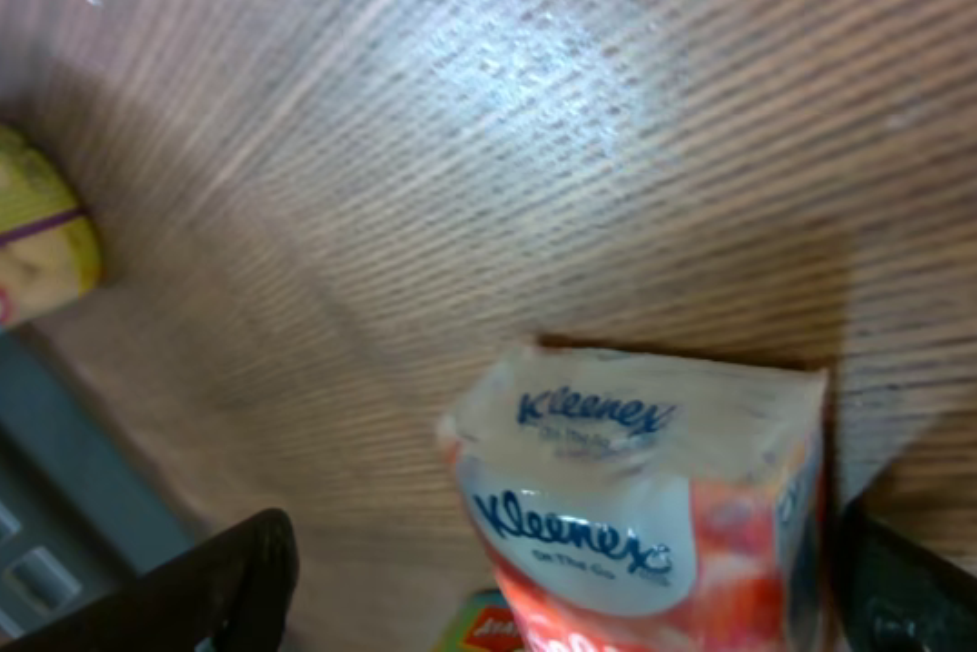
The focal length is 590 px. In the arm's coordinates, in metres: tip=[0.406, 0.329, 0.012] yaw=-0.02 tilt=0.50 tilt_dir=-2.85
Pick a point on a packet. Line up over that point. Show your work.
Packet: at (634, 460)
Going straight down, the gripper lands at: (565, 540)
Gap right in the picture ≈ 0.011 m
Gap up in the picture ≈ 0.024 m
Picture right, in the arm's axes = (cos(yaw), sin(yaw)) = (cos(-0.02), sin(-0.02)) = (1.000, -0.020)
Picture up, in the arm's axes = (-sin(yaw), cos(yaw)) = (0.020, 1.000)
Move = gap right * picture right + gap up * picture up = 0.011 * (1.000, -0.020) + 0.024 * (0.020, 1.000) = (0.011, 0.024) m
Goal = tip + move = (0.406, 0.329) + (0.011, 0.024) = (0.417, 0.353) m
Length of the move = sqrt(0.011^2 + 0.024^2) = 0.026 m
Lined up already (within 0.02 m)? 0.026 >= 0.02, so no
